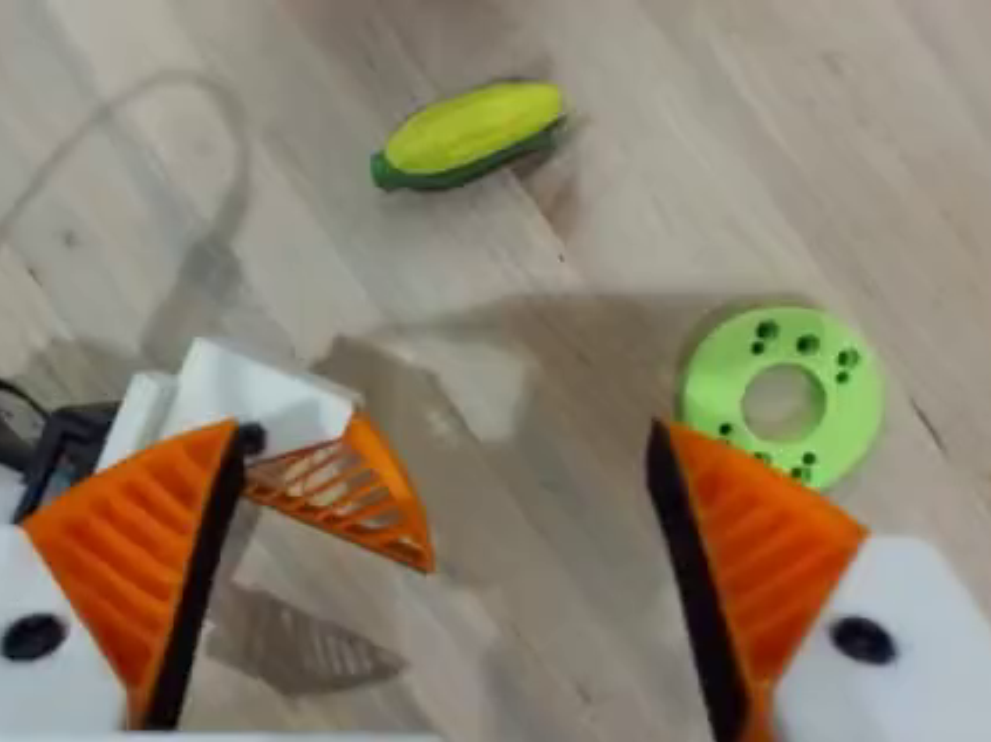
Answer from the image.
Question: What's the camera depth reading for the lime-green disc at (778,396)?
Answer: 41.3 centimeters

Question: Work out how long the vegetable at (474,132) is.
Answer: 9.5 centimeters

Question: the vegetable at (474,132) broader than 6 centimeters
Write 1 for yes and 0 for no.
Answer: 0

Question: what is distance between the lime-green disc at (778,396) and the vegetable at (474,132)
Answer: 19.2 centimeters

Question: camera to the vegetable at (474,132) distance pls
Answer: 39.0 centimeters

